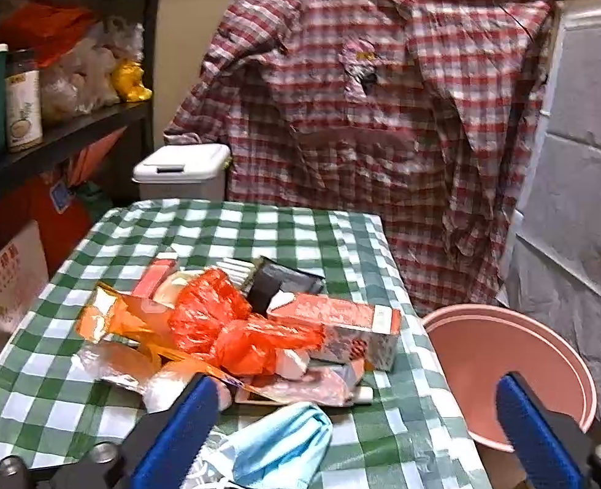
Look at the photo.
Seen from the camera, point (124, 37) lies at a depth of 0.79 meters.
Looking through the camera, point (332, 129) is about 0.86 meters away.
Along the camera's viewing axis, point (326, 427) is 0.26 meters out.
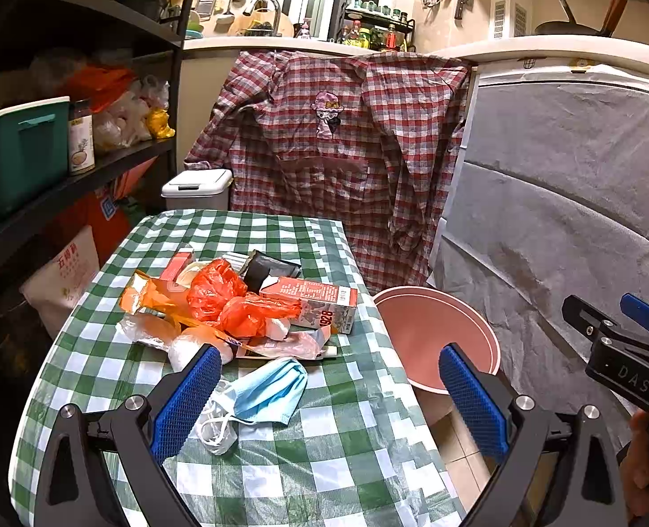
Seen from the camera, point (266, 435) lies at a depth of 0.21 meters.
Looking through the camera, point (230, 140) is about 0.83 meters away.
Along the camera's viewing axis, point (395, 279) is 0.87 meters out.
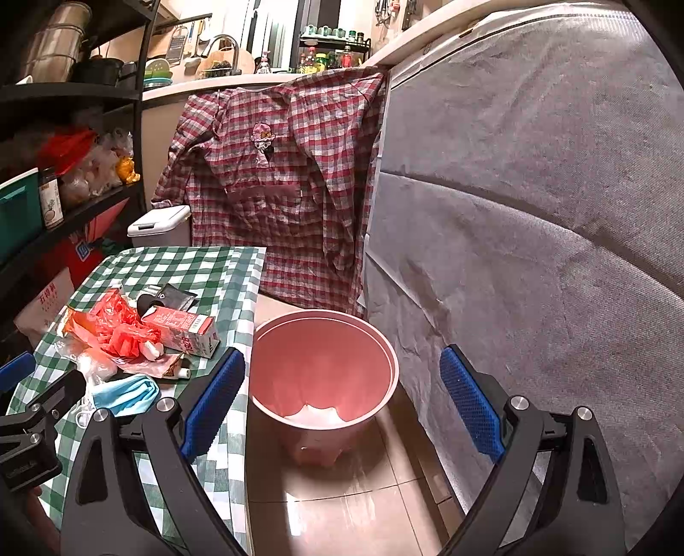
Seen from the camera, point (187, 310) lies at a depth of 0.40 meters.
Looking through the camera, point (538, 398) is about 0.16 meters away.
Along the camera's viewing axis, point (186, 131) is 0.70 meters out.
